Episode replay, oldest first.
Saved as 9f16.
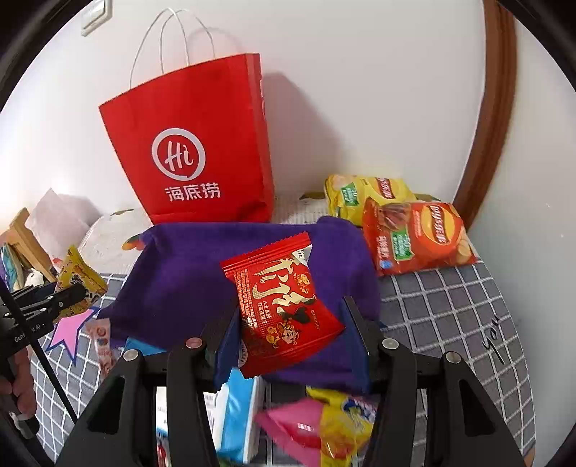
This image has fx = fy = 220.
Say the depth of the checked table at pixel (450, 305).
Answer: 24.9 cm.
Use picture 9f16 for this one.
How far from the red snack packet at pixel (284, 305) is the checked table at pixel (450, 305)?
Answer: 27.6 cm.
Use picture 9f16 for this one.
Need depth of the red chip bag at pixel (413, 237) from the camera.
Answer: 27.9 cm.
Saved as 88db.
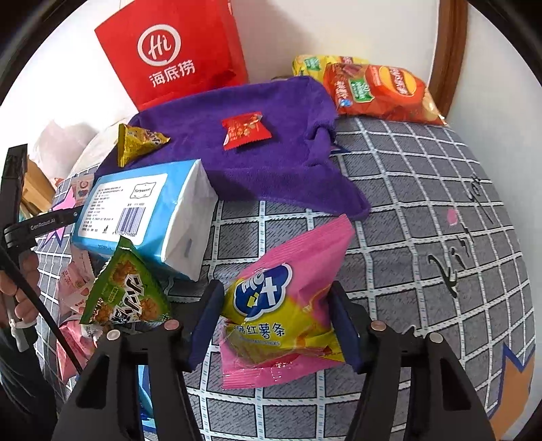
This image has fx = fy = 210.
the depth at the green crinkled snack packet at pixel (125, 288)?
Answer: 10.9 cm.
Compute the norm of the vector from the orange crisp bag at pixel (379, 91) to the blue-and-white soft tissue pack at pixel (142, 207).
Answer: 31.9 cm.
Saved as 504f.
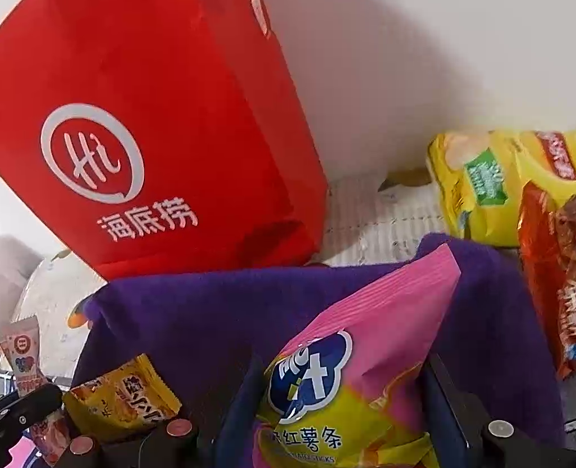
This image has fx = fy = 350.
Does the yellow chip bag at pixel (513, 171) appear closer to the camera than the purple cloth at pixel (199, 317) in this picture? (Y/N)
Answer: Y.
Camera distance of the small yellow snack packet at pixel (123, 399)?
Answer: 20.8 cm.
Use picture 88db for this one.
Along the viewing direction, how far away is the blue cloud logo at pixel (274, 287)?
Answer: 9.6 cm.
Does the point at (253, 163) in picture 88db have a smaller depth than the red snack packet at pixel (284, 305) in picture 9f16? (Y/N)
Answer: N.
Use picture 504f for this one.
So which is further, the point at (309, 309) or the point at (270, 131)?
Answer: The point at (309, 309).
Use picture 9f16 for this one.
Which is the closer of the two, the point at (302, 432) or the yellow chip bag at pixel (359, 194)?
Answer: The point at (302, 432).
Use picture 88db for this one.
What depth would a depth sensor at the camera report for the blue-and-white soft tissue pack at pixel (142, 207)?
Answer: 13.8 cm.
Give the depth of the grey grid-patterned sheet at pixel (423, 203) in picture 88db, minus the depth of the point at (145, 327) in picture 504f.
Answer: -11.0 cm.
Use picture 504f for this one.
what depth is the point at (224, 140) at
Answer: 18.6 cm.
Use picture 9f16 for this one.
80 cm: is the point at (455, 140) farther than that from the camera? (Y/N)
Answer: N.
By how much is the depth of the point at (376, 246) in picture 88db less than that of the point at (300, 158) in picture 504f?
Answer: 9.6 cm.
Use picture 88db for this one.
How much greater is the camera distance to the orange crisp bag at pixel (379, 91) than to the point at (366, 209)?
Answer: 4.8 cm.
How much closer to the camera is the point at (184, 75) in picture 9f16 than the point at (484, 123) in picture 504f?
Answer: 10.2 cm.
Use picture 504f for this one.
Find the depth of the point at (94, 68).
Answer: 15.0 cm.
